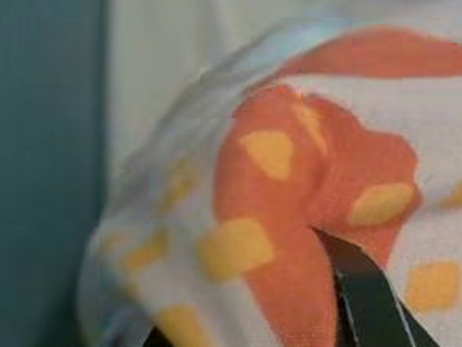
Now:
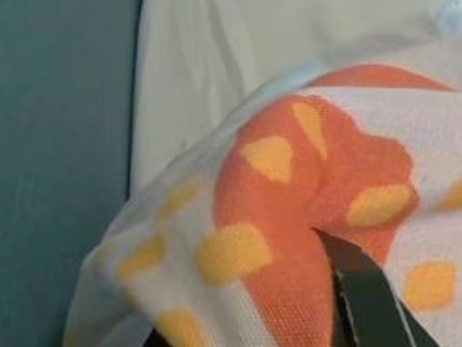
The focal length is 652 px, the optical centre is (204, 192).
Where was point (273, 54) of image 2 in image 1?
out of view
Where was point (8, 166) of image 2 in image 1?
out of view
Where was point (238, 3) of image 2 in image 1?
out of view
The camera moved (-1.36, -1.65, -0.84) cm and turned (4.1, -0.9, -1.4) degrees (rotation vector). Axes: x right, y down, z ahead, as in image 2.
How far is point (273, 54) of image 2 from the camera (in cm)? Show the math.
Same point in image 1: out of view, so can't triangulate
Depth by eye ≈ 67.5 cm
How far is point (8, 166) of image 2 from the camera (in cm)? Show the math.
Same point in image 1: out of view, so can't triangulate
Depth by eye ≈ 31.8 cm
